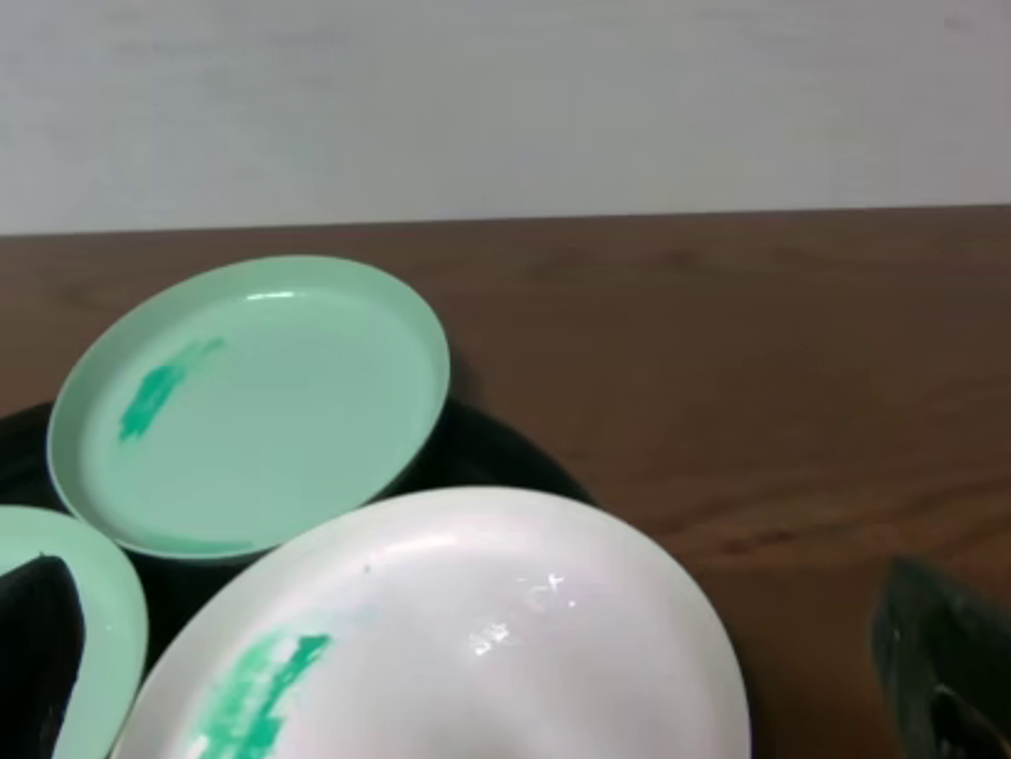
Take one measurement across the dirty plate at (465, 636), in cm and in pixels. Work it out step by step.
Real span ~ 17.4 cm
Edges: (181, 634), (725, 634)
Span in pixels = 725 - 181 = 544 px
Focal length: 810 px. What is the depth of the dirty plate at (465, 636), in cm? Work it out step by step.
Depth = focal length * real span / span in pixels = 810 * 17.4 / 544 = 25.9 cm
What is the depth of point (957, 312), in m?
0.454
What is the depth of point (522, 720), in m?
0.246
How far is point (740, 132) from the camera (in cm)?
56.7
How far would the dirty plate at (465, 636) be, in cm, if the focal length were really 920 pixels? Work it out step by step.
Depth = focal length * real span / span in pixels = 920 * 17.4 / 544 = 29.4 cm
